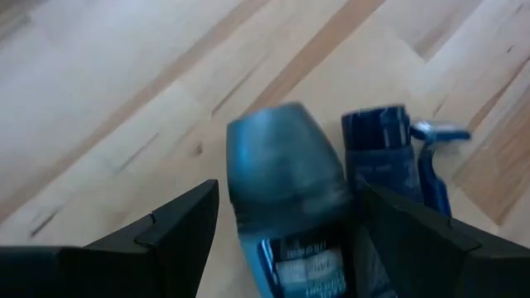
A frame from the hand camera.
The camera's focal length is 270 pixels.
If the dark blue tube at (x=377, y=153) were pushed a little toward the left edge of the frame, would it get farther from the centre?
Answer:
no
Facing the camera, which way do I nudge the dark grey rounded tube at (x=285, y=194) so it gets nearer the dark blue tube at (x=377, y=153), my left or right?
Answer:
left
